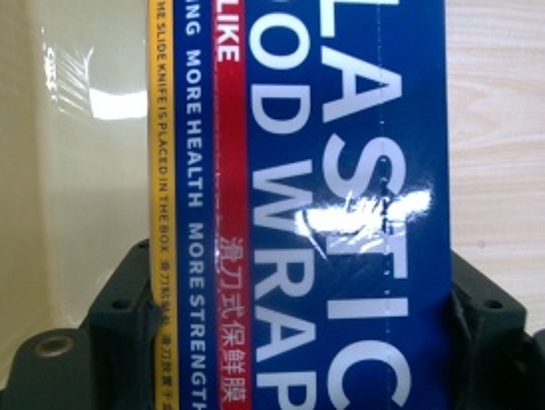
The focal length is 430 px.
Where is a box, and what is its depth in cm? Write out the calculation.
Pixel: (299, 122)
Endpoints: (151, 240), (447, 235)
Size in the image = √((447 - 151)² + (240 - 235)²) = 296 px
Actual size ≈ 5.4 cm
Depth = focal length × actual size / size in the image = 430 × 5.4 / 296 = 7.8 cm
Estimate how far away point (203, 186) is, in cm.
7.8
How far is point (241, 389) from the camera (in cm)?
7.7
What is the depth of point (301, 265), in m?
0.078
